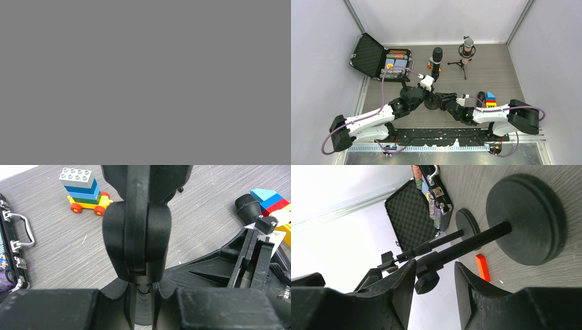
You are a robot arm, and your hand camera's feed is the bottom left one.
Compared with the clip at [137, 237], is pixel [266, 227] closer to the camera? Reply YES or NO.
NO

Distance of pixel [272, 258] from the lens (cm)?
32.6

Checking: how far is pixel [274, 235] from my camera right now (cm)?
19.5

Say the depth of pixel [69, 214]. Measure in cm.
39.8

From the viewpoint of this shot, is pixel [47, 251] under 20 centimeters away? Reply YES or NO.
NO

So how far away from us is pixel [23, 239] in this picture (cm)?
37.1

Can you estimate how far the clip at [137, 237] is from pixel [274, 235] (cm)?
22.6

